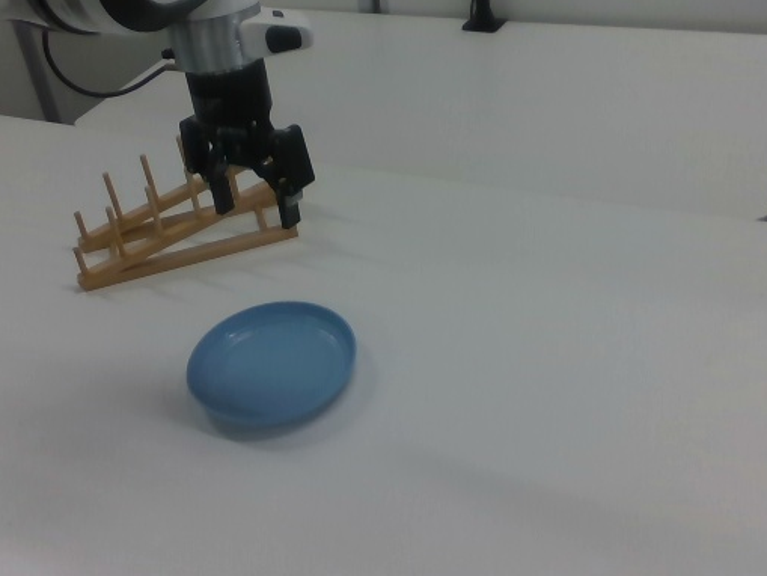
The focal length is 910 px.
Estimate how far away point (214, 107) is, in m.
0.84
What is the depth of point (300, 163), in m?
0.86
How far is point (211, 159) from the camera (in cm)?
90.3
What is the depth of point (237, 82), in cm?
82.9
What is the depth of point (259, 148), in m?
0.86
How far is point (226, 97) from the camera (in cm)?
83.3
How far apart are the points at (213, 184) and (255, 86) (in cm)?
13.5
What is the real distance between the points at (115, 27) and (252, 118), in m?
0.16
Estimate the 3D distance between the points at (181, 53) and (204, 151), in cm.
14.8
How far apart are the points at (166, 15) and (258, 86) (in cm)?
13.3
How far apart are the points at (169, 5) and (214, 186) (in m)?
0.25
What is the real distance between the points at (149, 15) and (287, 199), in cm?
23.0
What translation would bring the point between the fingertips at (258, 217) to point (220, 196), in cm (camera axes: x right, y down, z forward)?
-4.0, -2.2, 1.4
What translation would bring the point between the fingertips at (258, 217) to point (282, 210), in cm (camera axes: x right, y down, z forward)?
2.8, -0.7, -4.5
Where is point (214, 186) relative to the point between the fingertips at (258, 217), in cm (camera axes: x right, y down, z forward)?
-4.5, -3.2, 0.5
